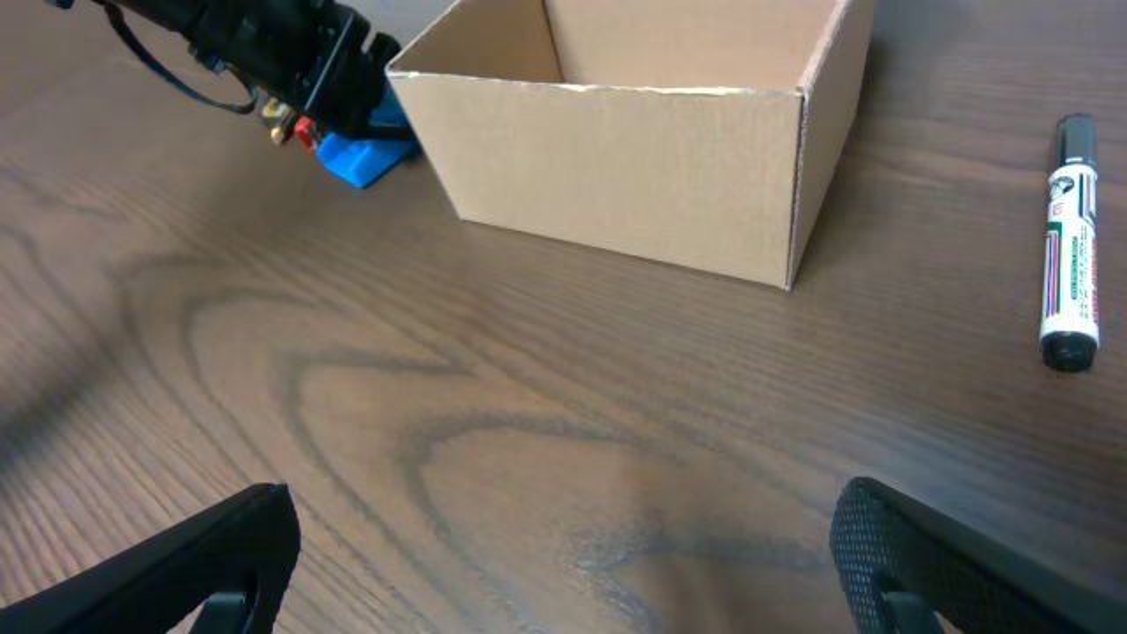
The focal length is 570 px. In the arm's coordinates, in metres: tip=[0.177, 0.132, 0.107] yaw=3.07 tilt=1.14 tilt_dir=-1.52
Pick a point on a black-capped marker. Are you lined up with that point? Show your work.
Black-capped marker: at (1069, 310)
Going straight down, the gripper lands: below the image
Gap right in the image: about 0.161 m
Gap up in the image: about 0.099 m
Image right, in the arm's axes = (cos(yaw), sin(yaw)) = (cos(3.07), sin(3.07)) = (-0.997, 0.072)
Image up, in the arm's axes = (-sin(yaw), cos(yaw)) = (-0.072, -0.997)
Move = gap right * image right + gap up * image up = 0.161 * (-0.997, 0.072) + 0.099 * (-0.072, -0.997) = (-0.168, -0.087) m
Goal = tip + move = (0.177, 0.132) + (-0.168, -0.087) = (0.009, 0.045) m
Length of the move = sqrt((-0.168)^2 + (-0.087)^2) = 0.189 m
Lined up (within 0.02 m)? 0.189 >= 0.02, so no
